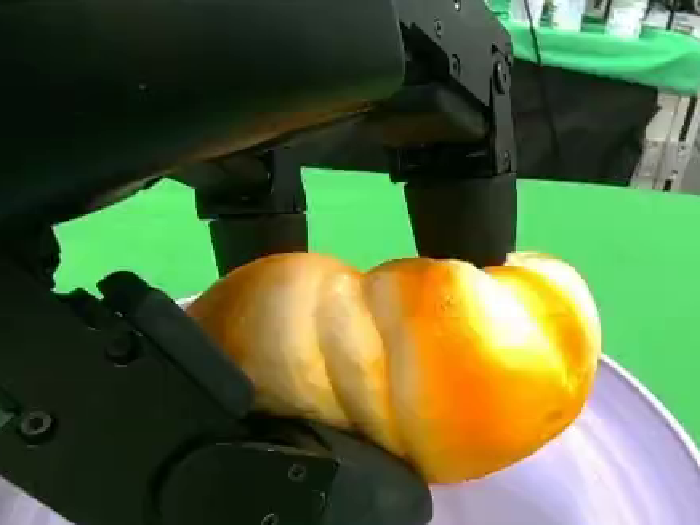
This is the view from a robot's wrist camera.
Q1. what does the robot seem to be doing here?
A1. it seems to be picking up or placing a piece of bread over a plate.

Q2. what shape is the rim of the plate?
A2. round and curved

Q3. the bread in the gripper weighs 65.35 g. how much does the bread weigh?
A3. 65.35 g

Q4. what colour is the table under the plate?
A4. the table is bright green.

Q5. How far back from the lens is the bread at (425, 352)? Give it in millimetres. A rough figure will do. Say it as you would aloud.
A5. One hundred ten millimetres

